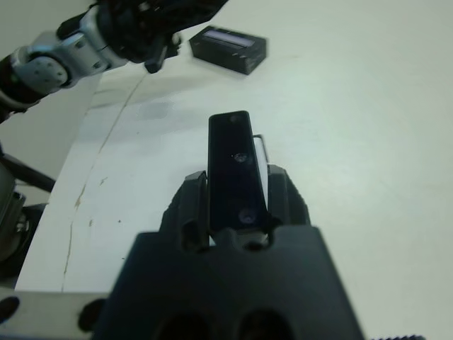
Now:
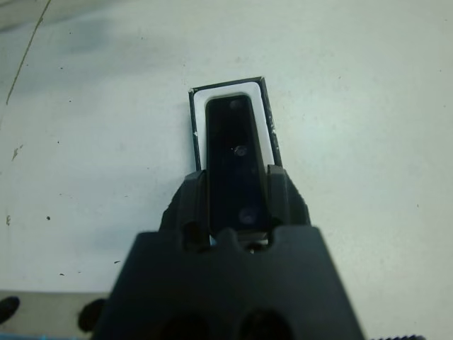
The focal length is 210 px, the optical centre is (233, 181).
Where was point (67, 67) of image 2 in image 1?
[143, 130]
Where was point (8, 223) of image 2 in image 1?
[90, 225]
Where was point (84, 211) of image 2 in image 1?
[145, 218]
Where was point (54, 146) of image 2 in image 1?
[130, 176]
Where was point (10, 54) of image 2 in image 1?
[105, 120]
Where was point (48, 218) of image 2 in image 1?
[119, 223]
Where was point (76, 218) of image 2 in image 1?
[138, 223]
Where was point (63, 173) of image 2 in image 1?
[133, 194]
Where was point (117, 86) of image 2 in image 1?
[174, 141]
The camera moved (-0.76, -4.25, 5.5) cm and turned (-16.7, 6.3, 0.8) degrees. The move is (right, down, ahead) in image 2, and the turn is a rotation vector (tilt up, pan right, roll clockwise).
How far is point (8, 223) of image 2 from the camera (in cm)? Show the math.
Same point in image 1: (90, 225)
Lens distortion: too large to triangulate
Depth ≈ 14.4 cm
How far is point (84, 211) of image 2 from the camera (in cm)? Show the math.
Same point in image 1: (145, 218)
Lens distortion: small
Corrected for the turn = (145, 218) rotated by (16.7, -6.3, -0.8) degrees = (117, 158)
Shift in y = 158 − 211 = -53 px
Pixels from centre = 158 − 181 = -23 px
Depth = (focal length × move down − pixels from centre × move ahead) ÷ shift = (210 × (-4.25) − (-23) × 5.5) ÷ (-53) = (-892.5 − (-126.5)) ÷ (-53) = -766 ÷ (-53) = 14.5 cm
